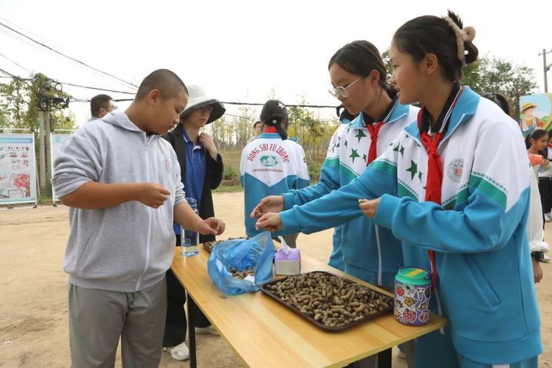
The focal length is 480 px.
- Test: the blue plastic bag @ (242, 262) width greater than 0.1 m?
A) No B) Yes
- B
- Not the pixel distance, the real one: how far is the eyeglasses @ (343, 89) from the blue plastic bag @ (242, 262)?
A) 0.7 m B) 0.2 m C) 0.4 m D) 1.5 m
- A
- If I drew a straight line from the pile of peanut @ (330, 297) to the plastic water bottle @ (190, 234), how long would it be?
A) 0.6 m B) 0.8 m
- B
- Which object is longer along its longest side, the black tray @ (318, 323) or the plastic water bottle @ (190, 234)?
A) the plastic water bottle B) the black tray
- B
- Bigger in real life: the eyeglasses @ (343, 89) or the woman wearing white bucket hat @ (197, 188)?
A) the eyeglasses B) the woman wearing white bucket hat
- B
